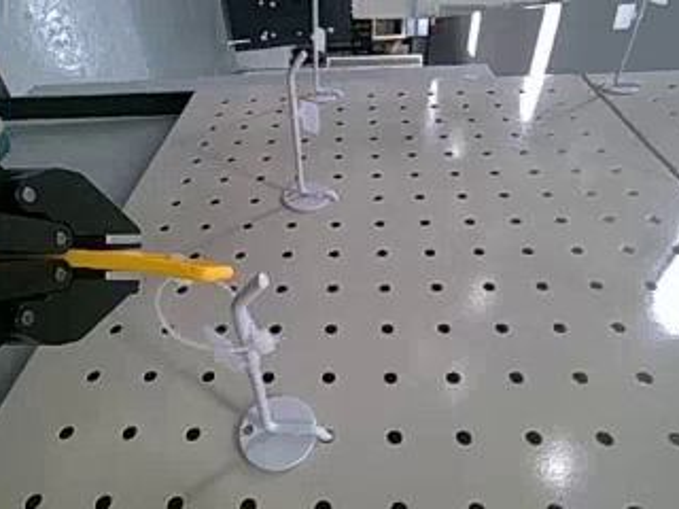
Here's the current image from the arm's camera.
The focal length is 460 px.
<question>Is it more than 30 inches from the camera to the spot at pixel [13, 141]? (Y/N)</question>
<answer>N</answer>
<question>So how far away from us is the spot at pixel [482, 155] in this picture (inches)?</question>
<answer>14.1 inches</answer>
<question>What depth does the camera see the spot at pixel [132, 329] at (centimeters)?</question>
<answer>24.0 centimeters</answer>
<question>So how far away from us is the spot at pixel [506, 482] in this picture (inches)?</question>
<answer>7.0 inches</answer>
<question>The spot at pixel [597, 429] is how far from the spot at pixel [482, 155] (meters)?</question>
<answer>0.222 meters</answer>
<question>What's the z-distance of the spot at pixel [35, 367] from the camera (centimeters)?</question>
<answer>22.4 centimeters</answer>
